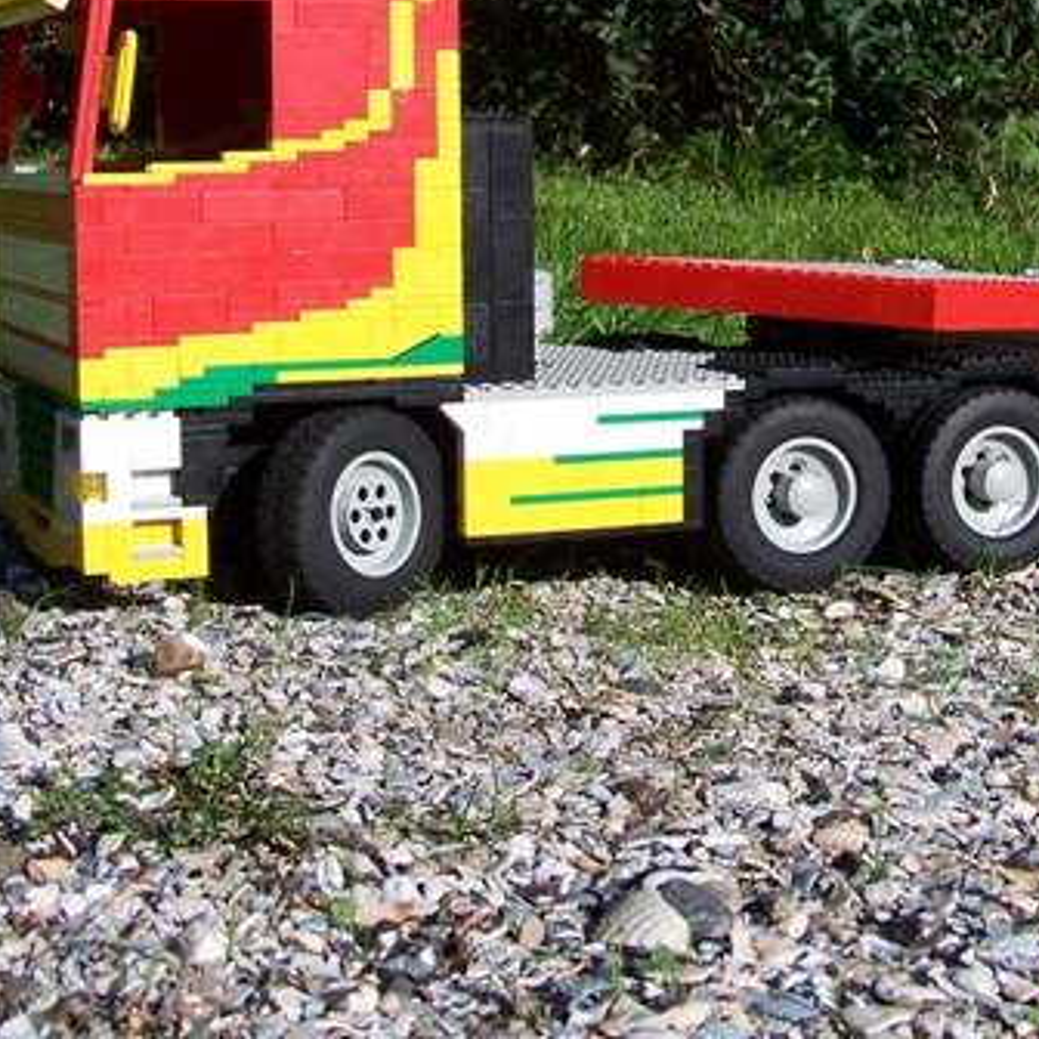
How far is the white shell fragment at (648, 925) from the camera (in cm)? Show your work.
Edges: (594, 929), (691, 930)
Physical span ≈ 2.0 cm
Span in the image = √((691 - 594)² + (930 - 929)²) = 97 px
Focal length ≈ 2460 px
Depth = focal length × physical span / span in the image = 2460 × 2.0 / 97 = 50.7 cm
